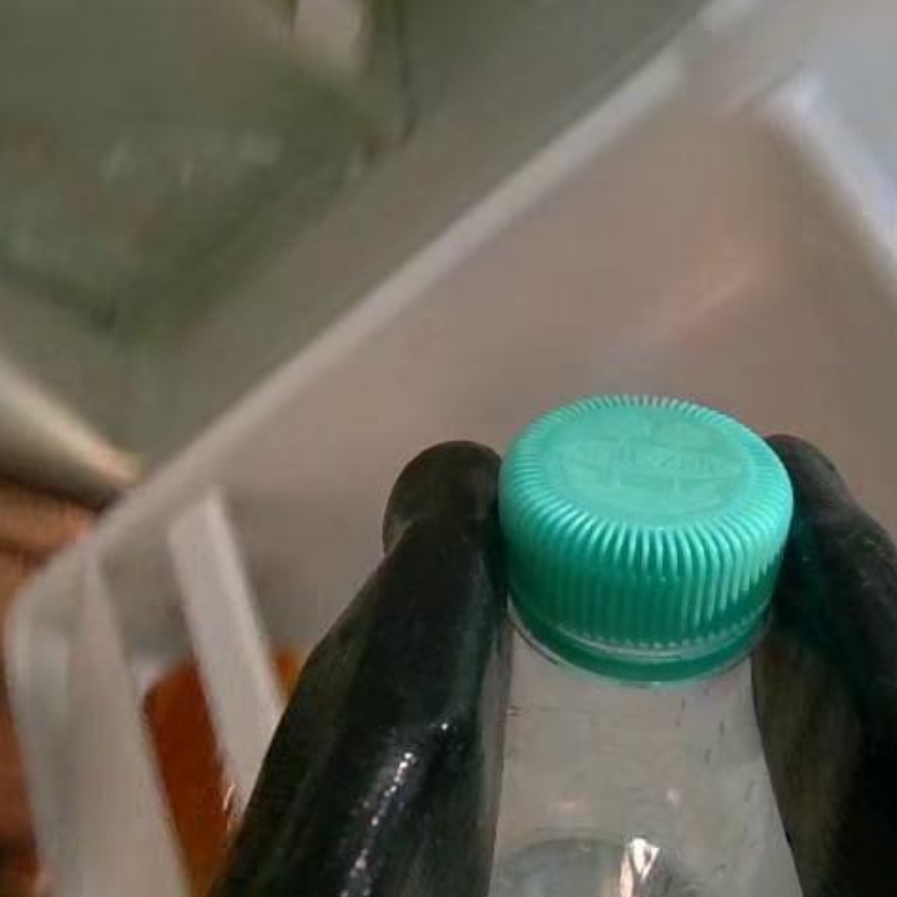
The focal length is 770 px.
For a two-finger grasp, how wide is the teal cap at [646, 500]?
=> 2.7 cm
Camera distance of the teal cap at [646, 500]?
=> 7.4 cm
